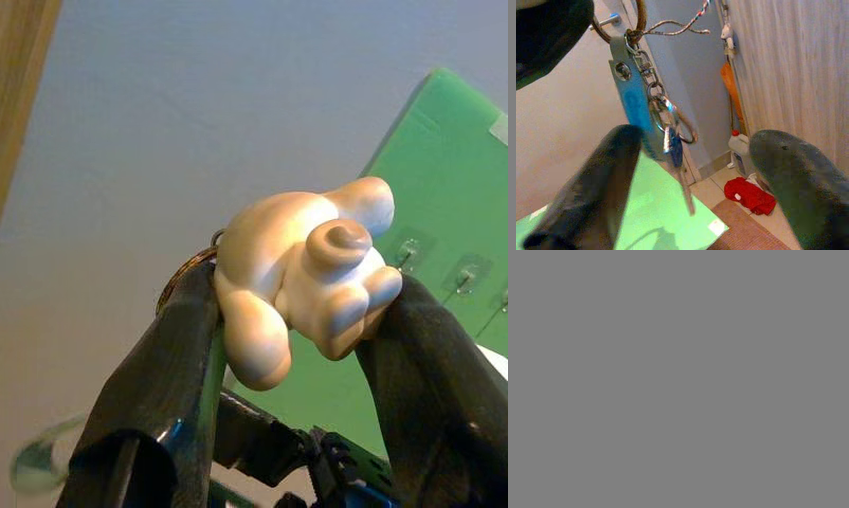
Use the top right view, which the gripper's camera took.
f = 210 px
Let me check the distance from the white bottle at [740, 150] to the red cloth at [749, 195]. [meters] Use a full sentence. The distance of the white bottle at [740, 150] from the red cloth at [749, 195] is about 0.22 meters.
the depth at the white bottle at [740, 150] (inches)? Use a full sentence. Looking through the camera, the white bottle at [740, 150] is about 42 inches away.
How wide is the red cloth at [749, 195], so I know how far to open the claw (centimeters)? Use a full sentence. The breadth of the red cloth at [749, 195] is about 12 centimeters.
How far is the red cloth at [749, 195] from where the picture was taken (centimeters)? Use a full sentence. The red cloth at [749, 195] appears at a camera distance of 101 centimeters.
